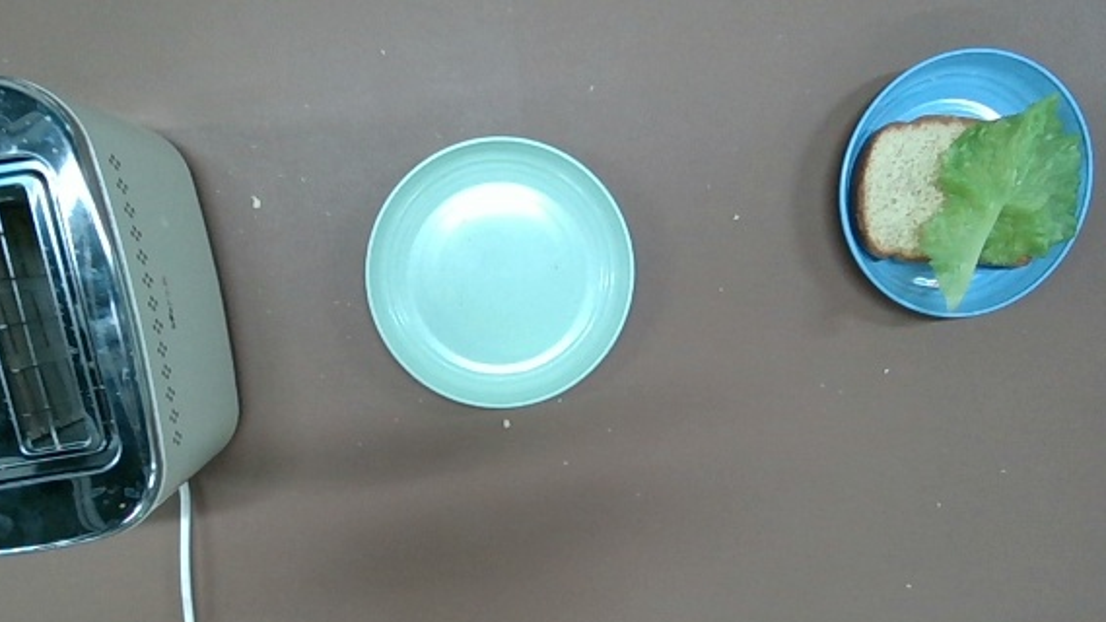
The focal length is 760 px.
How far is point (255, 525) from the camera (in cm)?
60.2
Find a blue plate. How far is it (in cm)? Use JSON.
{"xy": [978, 80], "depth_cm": 56.6}
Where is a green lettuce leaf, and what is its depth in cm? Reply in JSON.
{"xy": [1013, 168], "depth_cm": 54.4}
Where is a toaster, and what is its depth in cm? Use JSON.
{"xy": [63, 214], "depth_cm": 38.1}
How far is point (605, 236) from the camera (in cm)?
56.2
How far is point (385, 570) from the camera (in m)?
0.614
